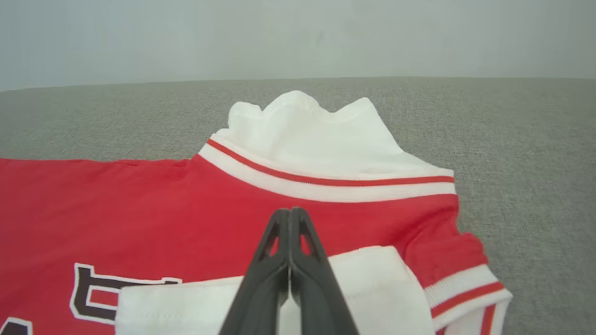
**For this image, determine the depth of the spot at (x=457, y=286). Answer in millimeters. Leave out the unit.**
116

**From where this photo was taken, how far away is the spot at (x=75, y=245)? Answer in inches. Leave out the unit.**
6.5

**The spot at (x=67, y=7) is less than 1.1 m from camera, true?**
Yes

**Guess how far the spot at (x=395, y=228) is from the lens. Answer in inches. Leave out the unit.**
5.6

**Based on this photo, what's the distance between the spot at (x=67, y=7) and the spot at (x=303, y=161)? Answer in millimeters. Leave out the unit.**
573

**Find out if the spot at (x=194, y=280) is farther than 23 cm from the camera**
No

